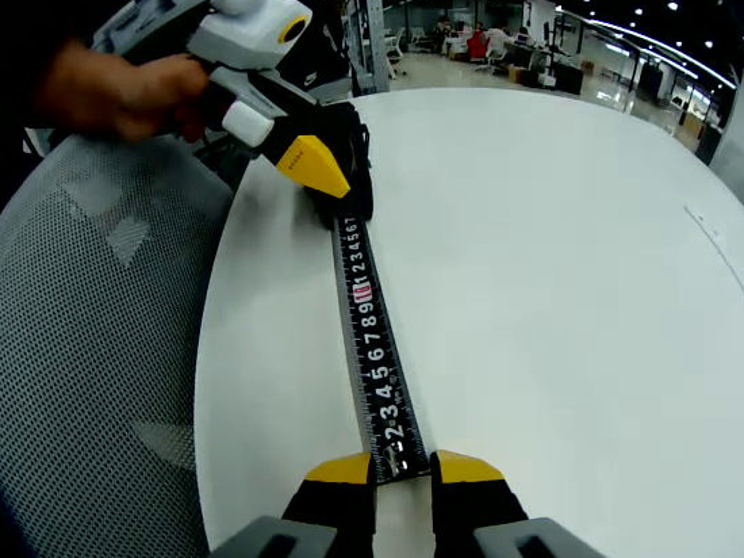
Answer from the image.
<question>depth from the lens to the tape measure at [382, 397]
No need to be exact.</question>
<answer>Close to 0.13 m.</answer>
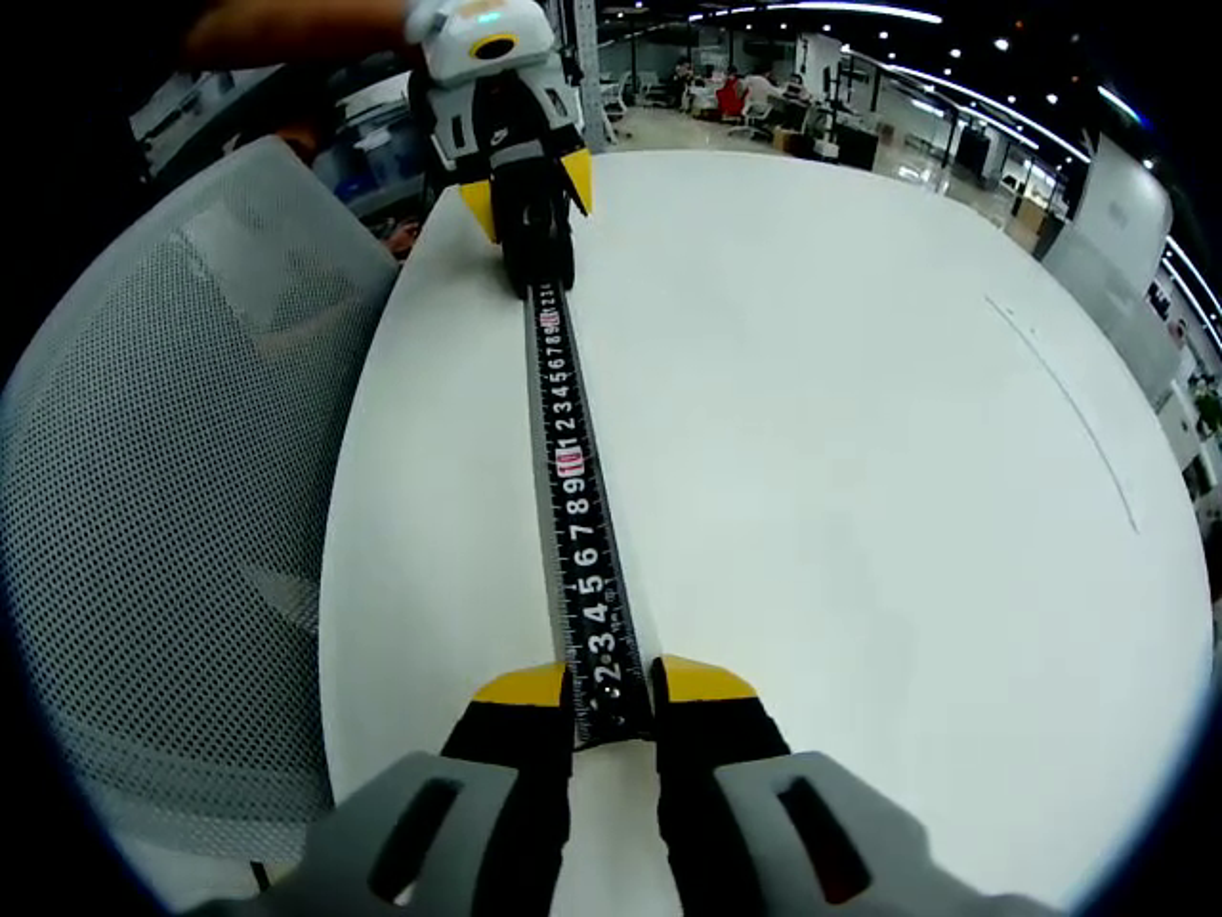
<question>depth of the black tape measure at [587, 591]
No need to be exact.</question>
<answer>Close to 0.13 m.</answer>
